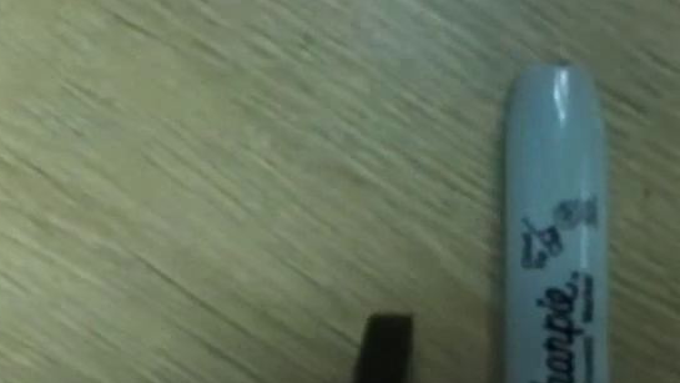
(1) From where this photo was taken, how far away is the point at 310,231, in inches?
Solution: Roughly 7.6 inches.
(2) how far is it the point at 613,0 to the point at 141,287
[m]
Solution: Roughly 0.113 metres.
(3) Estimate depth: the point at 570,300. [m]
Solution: Roughly 0.170 metres.
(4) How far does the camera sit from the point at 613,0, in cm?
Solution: Roughly 17.9 centimetres.
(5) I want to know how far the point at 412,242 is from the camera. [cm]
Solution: Roughly 18.9 centimetres.
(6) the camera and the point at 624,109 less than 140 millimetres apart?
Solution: No.
